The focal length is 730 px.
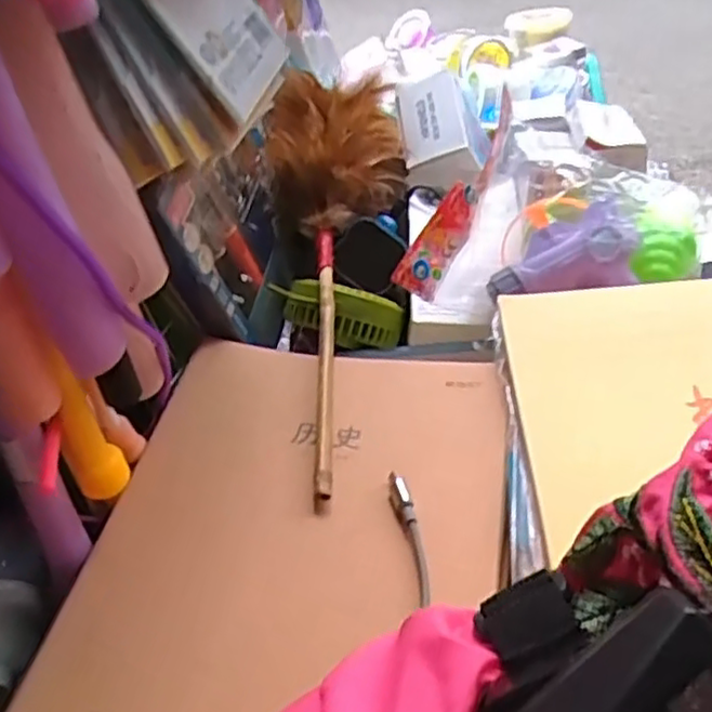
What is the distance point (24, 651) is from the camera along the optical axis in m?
0.358

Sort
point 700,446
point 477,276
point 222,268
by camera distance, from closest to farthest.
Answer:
1. point 700,446
2. point 222,268
3. point 477,276

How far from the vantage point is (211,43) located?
32.6 cm

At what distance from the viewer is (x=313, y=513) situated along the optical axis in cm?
35.9

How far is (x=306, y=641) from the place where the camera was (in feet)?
1.024

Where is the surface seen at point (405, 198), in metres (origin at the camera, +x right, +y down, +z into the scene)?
(0.036, -0.114, 0.533)

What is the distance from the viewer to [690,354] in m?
0.380

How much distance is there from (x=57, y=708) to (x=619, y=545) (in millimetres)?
234

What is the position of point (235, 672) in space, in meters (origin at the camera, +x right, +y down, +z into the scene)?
(-0.050, 0.131, 0.304)

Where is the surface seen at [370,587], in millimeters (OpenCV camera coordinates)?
(7, 103, 327)

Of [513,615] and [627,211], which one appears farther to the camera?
[627,211]

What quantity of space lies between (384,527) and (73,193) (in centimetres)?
20.2

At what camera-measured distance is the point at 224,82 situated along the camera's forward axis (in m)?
0.324

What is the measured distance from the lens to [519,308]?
16.69 inches

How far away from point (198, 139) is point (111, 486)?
160 millimetres

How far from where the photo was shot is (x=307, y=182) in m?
0.491

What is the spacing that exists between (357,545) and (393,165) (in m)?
0.319

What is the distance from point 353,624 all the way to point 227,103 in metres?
0.235

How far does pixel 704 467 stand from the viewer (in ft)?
0.568

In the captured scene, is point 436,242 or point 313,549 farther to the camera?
point 436,242

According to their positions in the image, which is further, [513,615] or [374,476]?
[374,476]

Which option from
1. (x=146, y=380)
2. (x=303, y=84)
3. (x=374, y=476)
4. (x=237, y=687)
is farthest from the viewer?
(x=303, y=84)

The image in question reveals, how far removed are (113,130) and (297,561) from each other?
0.208 metres
